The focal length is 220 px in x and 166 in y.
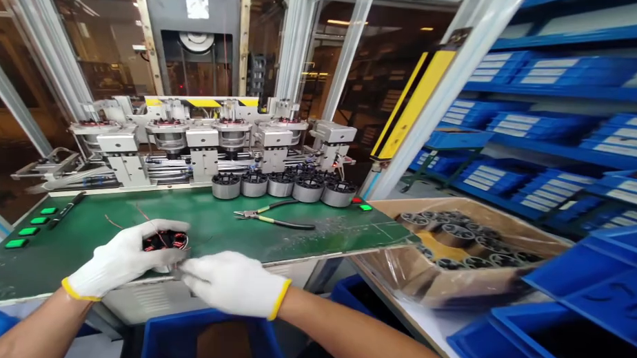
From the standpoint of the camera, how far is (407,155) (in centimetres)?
60.5

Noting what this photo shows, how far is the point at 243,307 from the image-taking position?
0.197 m

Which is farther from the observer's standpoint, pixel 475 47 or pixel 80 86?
pixel 80 86

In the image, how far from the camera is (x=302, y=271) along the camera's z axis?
0.822 metres

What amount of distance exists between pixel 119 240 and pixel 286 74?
1119mm

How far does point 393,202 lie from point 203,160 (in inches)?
21.59

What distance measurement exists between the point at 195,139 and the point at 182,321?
93.0 centimetres

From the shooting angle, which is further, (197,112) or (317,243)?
(197,112)

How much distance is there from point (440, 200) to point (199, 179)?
680 millimetres

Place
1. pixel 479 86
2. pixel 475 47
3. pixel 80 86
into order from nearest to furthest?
pixel 475 47 < pixel 80 86 < pixel 479 86

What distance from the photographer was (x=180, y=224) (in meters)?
0.255

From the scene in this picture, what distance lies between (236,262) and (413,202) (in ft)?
2.022

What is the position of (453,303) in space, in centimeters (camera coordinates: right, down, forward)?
(25.5, 33.4, 53.0)

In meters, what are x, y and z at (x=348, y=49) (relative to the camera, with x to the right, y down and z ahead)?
(0.072, -0.518, 0.769)

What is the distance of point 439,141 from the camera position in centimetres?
237.7

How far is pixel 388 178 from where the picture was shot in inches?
24.82

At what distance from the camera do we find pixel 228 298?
0.643 ft

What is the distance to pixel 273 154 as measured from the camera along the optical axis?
0.482m

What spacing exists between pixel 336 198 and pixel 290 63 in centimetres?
90.0

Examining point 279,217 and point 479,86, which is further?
point 479,86

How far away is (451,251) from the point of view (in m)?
0.691

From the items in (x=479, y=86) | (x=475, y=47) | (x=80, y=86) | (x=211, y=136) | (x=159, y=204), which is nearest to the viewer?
(x=211, y=136)

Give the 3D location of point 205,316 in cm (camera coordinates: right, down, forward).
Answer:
(-41.6, 72.0, 70.3)
